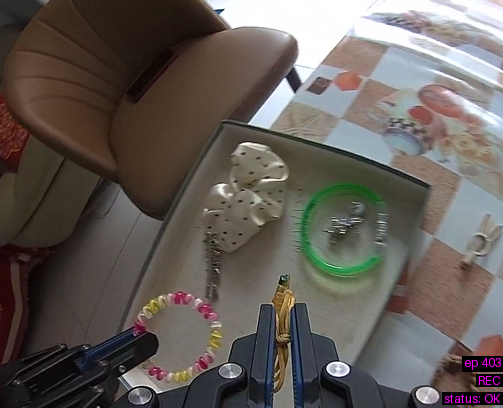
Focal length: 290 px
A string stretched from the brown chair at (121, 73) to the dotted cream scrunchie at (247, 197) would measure 73 centimeters.
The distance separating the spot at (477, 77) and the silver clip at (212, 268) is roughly 35 centimeters.
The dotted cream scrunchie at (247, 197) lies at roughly 24 centimeters from the camera.
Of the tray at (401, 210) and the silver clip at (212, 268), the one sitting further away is the silver clip.
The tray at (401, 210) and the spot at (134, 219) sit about 116 centimeters from each other.
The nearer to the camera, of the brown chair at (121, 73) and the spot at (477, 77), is the spot at (477, 77).
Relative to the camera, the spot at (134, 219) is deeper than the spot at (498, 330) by 104 centimeters.
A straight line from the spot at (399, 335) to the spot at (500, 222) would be 13 centimeters long.
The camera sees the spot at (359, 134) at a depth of 27 centimeters.
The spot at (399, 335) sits 19 centimeters from the camera.
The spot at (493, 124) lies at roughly 21 centimeters from the camera.
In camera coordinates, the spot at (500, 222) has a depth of 18 centimeters.
